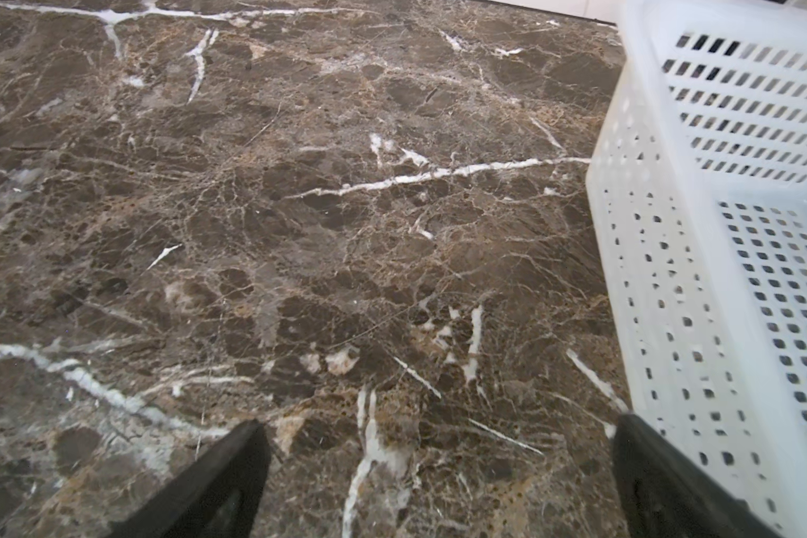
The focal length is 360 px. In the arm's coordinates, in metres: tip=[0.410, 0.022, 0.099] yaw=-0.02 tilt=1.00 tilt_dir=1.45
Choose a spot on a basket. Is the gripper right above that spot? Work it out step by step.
Basket: pixel (769, 168)
Spot straight below the gripper: (413, 446)
Gap right in the picture: about 0.250 m
Gap up in the picture: about 0.166 m
Picture right, in the arm's axes = (cos(yaw), sin(yaw)) = (cos(-0.02), sin(-0.02)) = (1.000, -0.020)
Picture up, in the arm's axes = (-sin(yaw), cos(yaw)) = (0.020, 1.000)
Move = gap right * picture right + gap up * picture up = 0.250 * (1.000, -0.020) + 0.166 * (0.020, 1.000) = (0.253, 0.161) m
Target = tip + move = (0.410, 0.022) + (0.253, 0.161) = (0.663, 0.183) m
Length of the move = sqrt(0.253^2 + 0.161^2) = 0.300 m
Lined up (within 0.02 m)? 0.300 >= 0.02, so no
